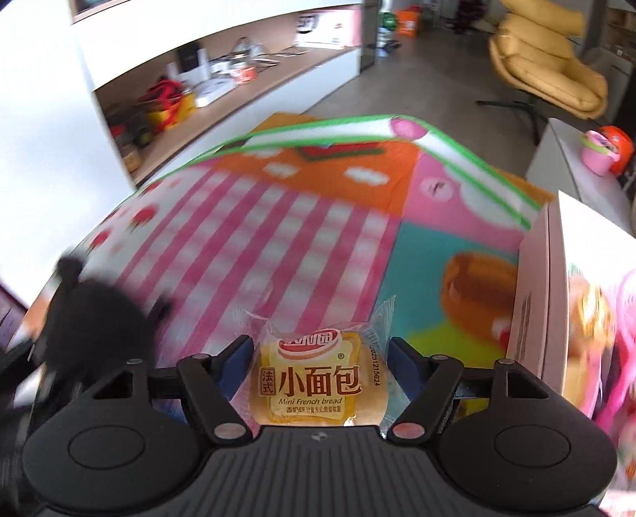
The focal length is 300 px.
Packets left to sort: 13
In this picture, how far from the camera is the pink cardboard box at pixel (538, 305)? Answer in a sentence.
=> The z-distance from the camera to the pink cardboard box at pixel (538, 305) is 143 millimeters.
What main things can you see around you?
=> a bread packet, colourful mat, open box, office chair and shelf
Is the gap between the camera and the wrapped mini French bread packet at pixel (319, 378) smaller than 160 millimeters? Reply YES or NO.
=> YES
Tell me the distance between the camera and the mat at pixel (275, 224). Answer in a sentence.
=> From where the picture was taken, the mat at pixel (275, 224) is about 237 millimeters away.
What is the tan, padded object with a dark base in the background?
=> an office chair
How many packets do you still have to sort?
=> 13 packets
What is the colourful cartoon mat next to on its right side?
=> The mat is next to an open box with colourful items in it.
